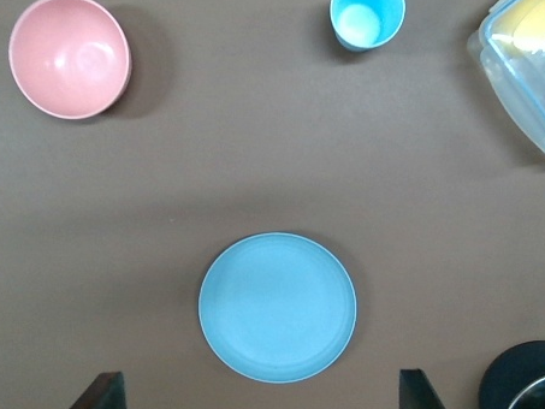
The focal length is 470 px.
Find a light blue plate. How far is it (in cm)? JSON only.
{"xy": [277, 298], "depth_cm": 60.7}
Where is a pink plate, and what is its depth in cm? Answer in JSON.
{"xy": [69, 48], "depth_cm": 55.5}
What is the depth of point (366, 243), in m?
0.594
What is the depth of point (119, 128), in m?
0.581
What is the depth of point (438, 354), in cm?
61.4
